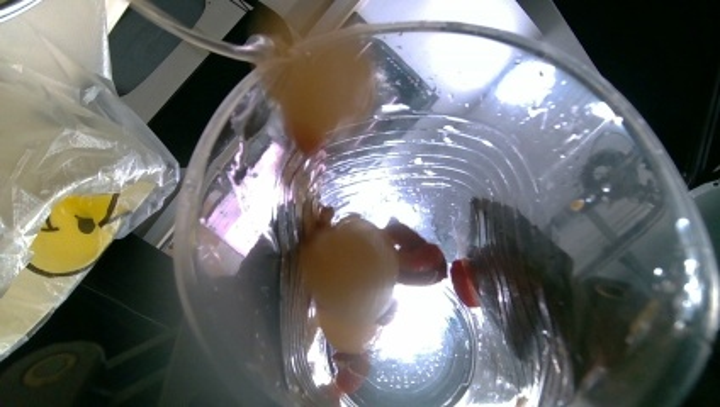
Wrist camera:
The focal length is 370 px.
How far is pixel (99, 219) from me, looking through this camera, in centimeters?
26 cm
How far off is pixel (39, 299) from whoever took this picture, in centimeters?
25 cm
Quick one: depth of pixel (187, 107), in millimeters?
878 mm
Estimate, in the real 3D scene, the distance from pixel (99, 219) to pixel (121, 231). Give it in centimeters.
2 cm
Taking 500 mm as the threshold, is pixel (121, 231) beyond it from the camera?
nope
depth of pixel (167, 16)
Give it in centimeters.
87 cm
